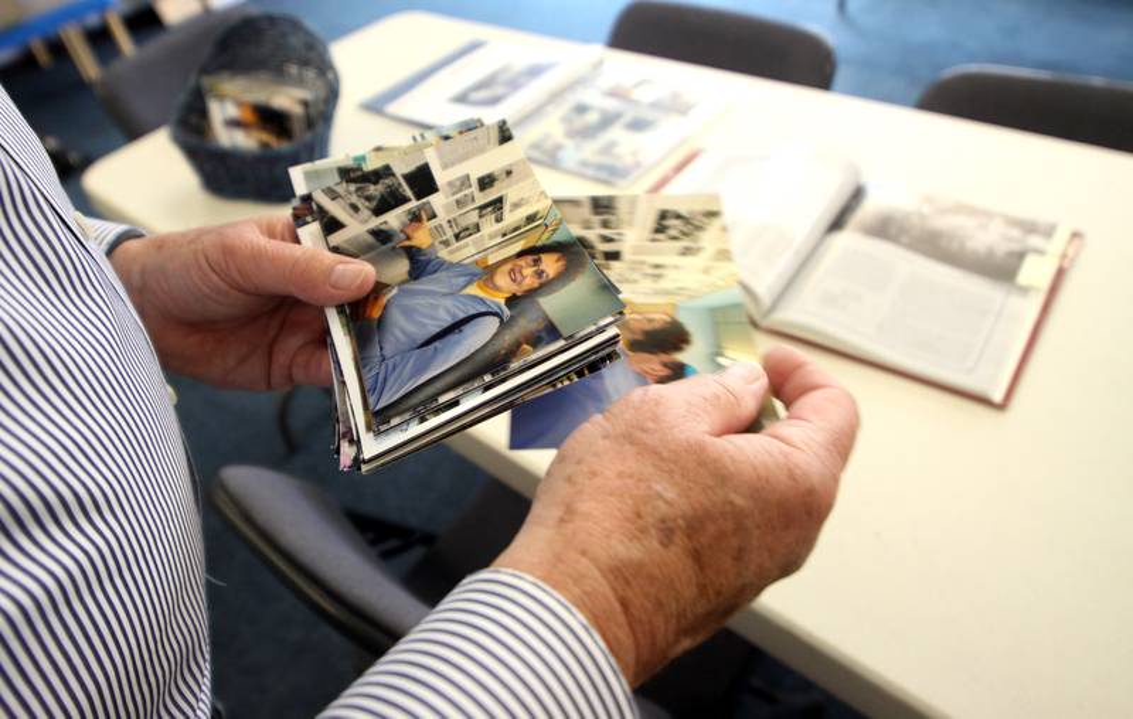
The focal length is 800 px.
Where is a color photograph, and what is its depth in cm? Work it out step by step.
Location: (470, 316)
Opposite edges: (360, 361), (592, 265)
Apparent size = sqrt((592 - 360)^2 + (361 - 265)^2) = 251 px
Actual size ≈ 10.2 cm
Depth = focal length * actual size / apparent size = 800 * 10.2 / 251 = 32.5 cm
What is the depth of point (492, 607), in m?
0.240
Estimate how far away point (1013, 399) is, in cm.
36.2
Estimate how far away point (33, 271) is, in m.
0.280
